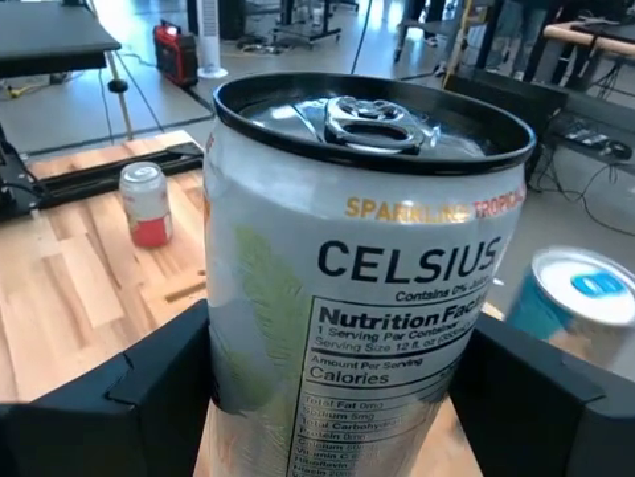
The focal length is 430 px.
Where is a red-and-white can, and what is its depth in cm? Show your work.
Pixel: (143, 187)
Edges: (140, 162), (151, 247)
Size in pixels = sqrt((151 - 140)^2 + (247 - 162)^2) = 86 px
Physical size: about 12.9 cm
Distance = focal length * physical size / size in pixels = 430 * 12.9 / 86 = 64.5 cm
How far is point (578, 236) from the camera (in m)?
2.186
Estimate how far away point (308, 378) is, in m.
0.072
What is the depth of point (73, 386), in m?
0.063
